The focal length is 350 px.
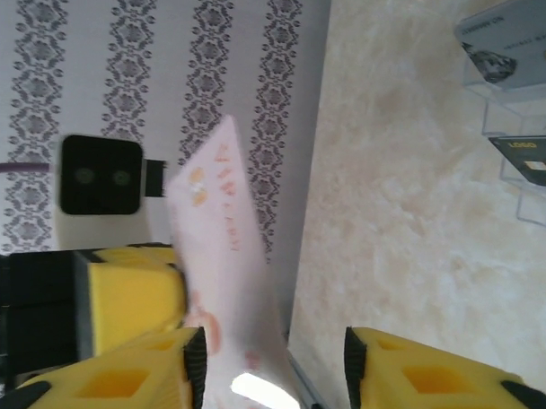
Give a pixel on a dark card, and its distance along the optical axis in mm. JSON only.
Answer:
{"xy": [534, 163], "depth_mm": 201}

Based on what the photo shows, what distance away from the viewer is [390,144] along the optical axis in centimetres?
42.9

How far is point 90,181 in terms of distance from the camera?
18.4 centimetres

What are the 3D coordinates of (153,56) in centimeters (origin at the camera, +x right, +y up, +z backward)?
(-21.1, 26.2, -62.4)

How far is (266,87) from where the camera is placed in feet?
2.257

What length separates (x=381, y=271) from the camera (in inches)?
16.54

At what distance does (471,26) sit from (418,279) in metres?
0.248

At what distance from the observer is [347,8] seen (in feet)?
1.903

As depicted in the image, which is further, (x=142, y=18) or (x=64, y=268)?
(x=142, y=18)

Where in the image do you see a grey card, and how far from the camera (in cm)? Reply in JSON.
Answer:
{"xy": [512, 38], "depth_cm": 17.1}

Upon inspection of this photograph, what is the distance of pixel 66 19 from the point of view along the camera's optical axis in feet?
1.899

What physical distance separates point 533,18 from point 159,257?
0.641ft

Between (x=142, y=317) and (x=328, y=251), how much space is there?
0.456 metres

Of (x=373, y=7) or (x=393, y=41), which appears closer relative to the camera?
(x=393, y=41)

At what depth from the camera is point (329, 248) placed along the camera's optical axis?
55.7 cm

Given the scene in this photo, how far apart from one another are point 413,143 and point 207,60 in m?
0.428

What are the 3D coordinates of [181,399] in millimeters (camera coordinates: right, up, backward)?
(-19, -40, -72)

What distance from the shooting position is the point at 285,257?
72.7cm

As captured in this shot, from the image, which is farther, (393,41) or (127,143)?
(393,41)
